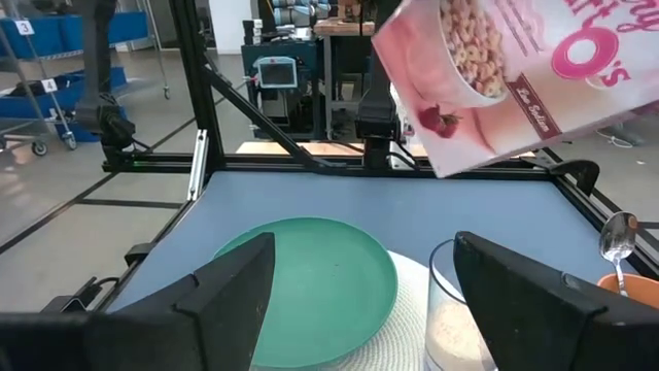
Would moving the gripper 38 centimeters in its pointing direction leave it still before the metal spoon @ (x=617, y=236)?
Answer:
nope
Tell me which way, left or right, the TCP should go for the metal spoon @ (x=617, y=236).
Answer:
right
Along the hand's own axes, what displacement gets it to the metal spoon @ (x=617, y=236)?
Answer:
right: 26.3 centimeters, down: 9.9 centimeters, forward: 17.8 centimeters
